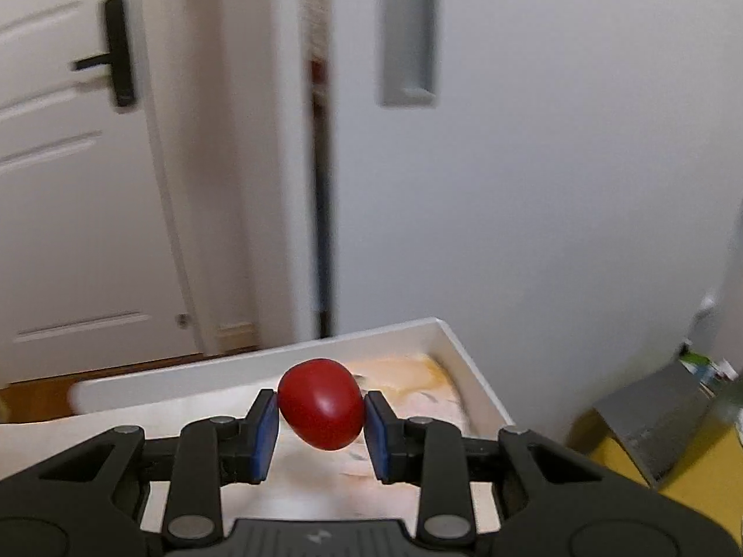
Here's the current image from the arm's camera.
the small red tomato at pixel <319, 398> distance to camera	130 millimeters
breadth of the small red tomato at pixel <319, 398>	25 millimeters
